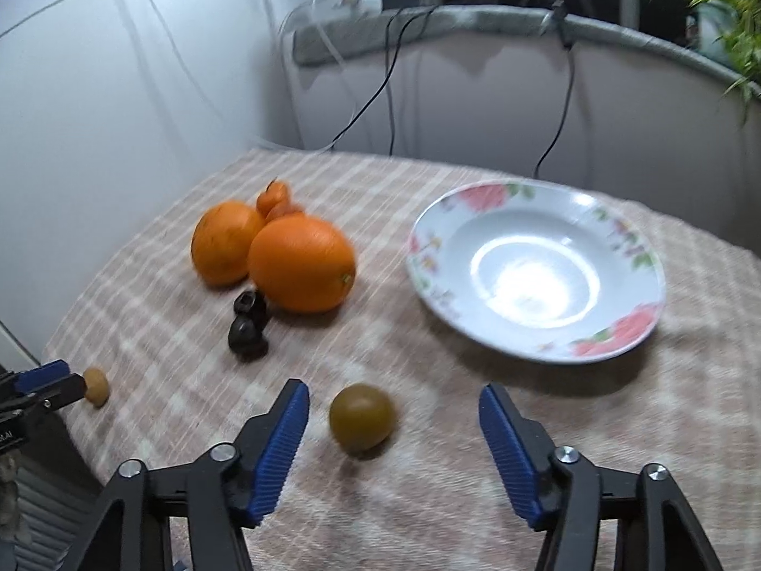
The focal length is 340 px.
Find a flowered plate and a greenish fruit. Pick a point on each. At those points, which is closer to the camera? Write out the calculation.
Flowered plate: pixel (538, 269), depth ~ 22.5 cm
Greenish fruit: pixel (362, 417), depth ~ 14.6 cm
Compare the depths: 14.6 < 22.5
Answer: greenish fruit
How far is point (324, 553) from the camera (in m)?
0.121
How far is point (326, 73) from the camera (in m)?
0.480
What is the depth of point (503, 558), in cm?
11.1
